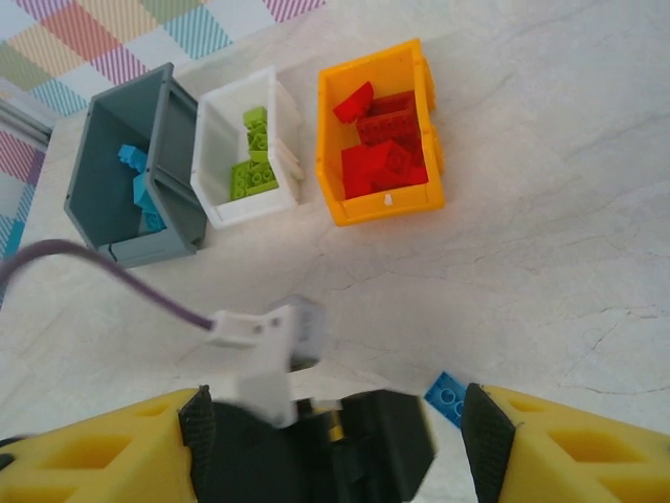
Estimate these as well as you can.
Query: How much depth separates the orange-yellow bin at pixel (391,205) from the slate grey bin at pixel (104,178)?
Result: approx. 15.7cm
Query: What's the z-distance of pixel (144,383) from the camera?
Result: approx. 52.8cm
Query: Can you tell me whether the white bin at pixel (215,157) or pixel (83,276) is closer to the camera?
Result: the white bin at pixel (215,157)
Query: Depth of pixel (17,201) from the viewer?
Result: approx. 84.2cm
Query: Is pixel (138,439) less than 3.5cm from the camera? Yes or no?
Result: no
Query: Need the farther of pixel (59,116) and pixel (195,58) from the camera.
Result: pixel (59,116)
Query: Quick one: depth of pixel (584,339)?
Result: approx. 34.9cm
